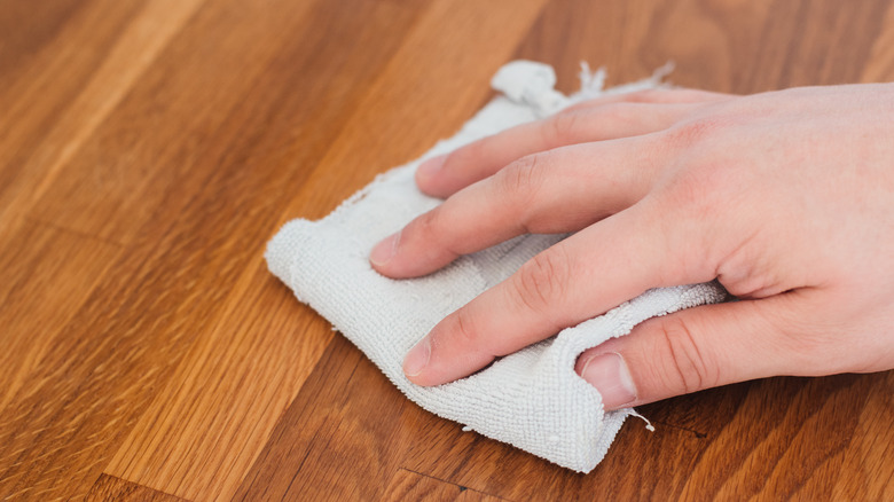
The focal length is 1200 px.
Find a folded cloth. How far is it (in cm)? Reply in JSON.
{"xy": [417, 305], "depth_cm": 32.8}
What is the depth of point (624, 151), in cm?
31.4
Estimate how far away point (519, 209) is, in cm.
31.9
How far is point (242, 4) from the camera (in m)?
0.43
